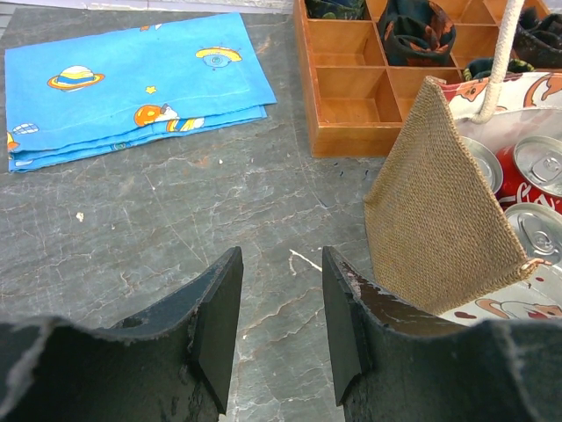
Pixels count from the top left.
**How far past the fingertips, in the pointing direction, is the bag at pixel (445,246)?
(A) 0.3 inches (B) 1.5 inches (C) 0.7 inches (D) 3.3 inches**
B

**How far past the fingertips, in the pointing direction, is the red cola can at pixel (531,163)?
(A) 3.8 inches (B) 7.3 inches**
A

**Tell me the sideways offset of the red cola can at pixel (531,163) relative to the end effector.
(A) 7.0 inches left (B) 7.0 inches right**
B

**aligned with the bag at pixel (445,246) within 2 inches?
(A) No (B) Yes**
A

